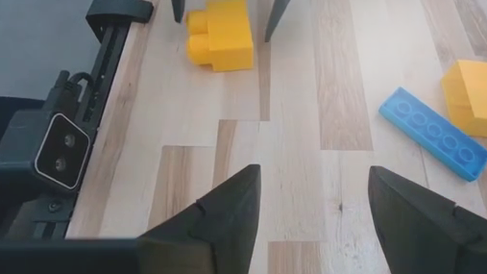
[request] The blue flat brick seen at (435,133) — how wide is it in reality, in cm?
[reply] About 3.5 cm.
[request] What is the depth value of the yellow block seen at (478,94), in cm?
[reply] About 27.2 cm.
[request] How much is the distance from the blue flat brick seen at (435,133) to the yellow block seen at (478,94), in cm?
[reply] About 5.1 cm.
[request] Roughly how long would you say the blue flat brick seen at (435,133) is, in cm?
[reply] About 9.9 cm.
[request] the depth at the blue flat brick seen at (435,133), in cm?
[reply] About 27.3 cm.
